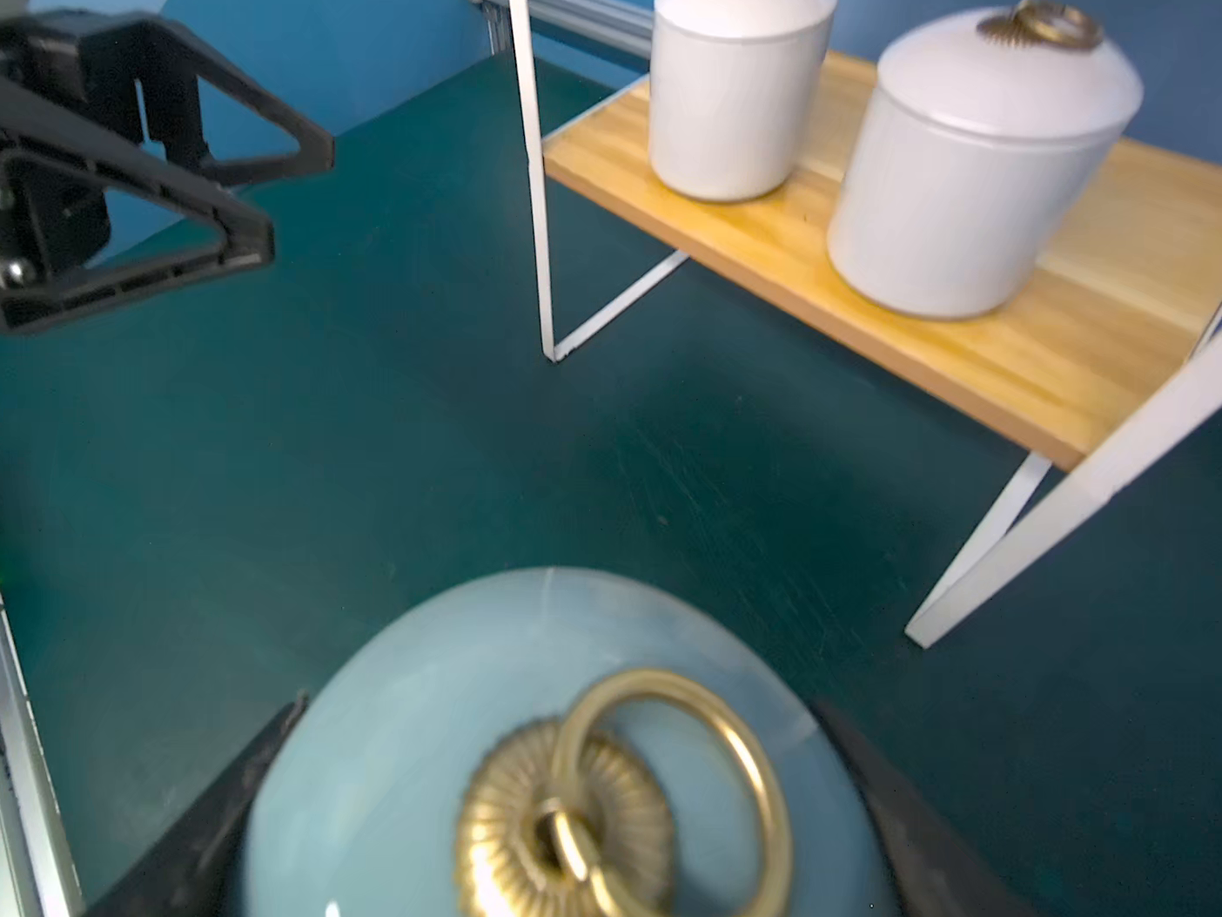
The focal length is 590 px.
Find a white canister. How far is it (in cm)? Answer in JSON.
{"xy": [1005, 100], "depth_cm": 18.9}
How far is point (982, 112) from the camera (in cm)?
19.1
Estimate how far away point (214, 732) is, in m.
0.33
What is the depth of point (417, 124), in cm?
72.8
